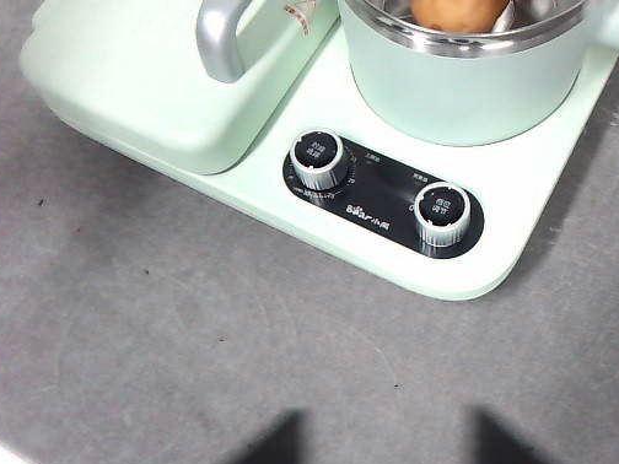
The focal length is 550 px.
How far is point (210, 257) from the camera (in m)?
0.405
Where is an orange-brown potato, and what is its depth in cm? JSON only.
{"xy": [479, 19], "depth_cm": 33.3}
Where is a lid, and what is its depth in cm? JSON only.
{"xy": [117, 66], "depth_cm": 35.8}
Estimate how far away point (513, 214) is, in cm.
33.8
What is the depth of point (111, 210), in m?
0.425
